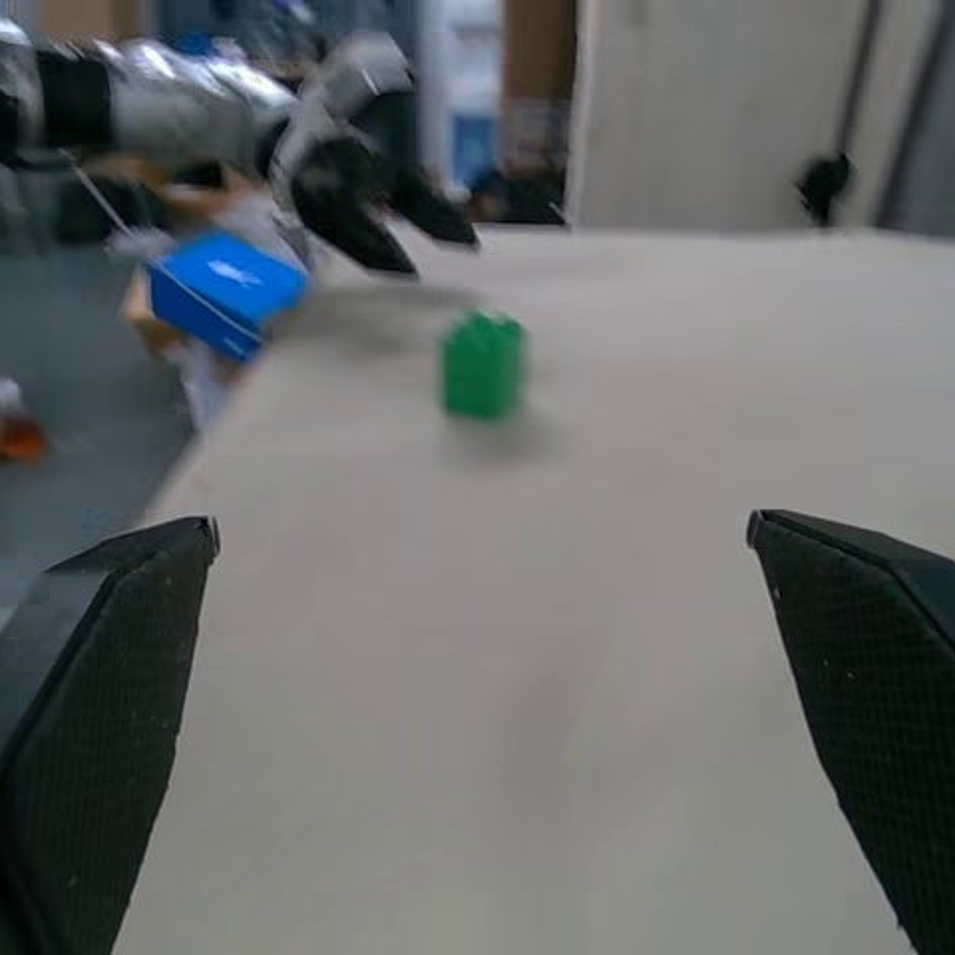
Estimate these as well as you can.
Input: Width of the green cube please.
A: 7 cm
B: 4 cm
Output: B
